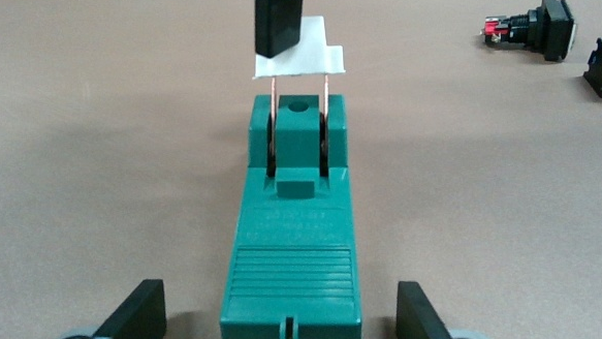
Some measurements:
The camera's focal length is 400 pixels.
How far must I translate sideways so my jaws align with the load switch at (x=294, y=254), in centimetres? Answer: right 0.6cm
how far is the load switch at (x=294, y=254) off the gripper line vertically in the hand cam
(Unit: centimetres) Answer: up 3.0cm
